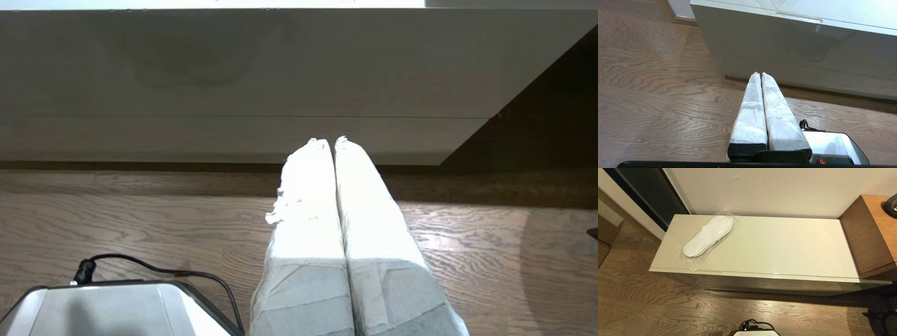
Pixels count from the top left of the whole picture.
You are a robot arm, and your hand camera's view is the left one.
The z-distance from the camera to pixel x=136, y=243 is 88.8 cm.
The depth of pixel x=293, y=97 is 52.9 cm.
The camera is separated from pixel x=323, y=102 by 54.1 cm.
From the lens, pixel x=323, y=30 is about 37.9 cm away.
The distance between the lens and pixel x=300, y=59 is 43.2 cm.
Comparing pixel x=515, y=213 and pixel x=125, y=69, the more distant object is pixel x=515, y=213.
Measured point to point, pixel x=136, y=243 and pixel x=515, y=213 are 83.3 cm apart.
